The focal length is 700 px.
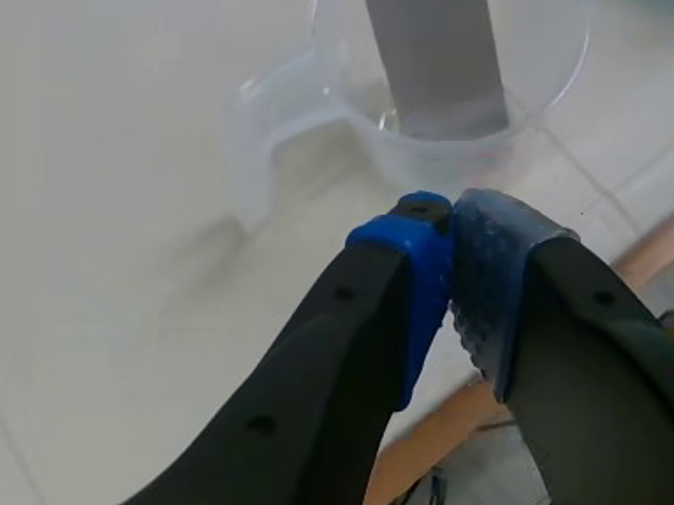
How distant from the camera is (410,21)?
0.253 meters

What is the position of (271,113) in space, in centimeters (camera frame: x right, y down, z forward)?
(-2.9, -6.3, 31.4)

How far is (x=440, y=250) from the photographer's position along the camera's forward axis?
0.383 feet

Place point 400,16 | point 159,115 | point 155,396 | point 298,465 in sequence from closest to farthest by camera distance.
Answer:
point 298,465
point 400,16
point 155,396
point 159,115

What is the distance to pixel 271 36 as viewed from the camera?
1.074ft

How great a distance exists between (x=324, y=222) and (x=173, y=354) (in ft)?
0.263

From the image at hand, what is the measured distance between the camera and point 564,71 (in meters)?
0.309

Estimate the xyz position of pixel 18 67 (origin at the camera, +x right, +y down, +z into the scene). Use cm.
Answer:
(-14.9, -8.7, 33.0)

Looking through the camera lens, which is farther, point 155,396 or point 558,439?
point 155,396

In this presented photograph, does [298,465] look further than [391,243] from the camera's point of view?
No

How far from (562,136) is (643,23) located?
0.075 metres

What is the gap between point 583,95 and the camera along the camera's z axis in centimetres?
30.4

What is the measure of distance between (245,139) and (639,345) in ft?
0.831

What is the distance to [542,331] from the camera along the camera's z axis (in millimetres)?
97

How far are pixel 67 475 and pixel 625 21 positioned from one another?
12.15 inches

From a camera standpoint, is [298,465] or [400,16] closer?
[298,465]

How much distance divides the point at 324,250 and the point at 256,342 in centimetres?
4.6

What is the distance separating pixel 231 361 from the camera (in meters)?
0.279

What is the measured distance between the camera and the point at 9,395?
28.1 centimetres

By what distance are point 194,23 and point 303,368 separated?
29.0 cm

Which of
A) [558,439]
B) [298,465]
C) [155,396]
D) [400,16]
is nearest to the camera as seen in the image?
[298,465]

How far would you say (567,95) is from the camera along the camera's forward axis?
0.305 metres

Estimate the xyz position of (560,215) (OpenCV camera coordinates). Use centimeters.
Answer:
(9.5, -1.6, 28.7)
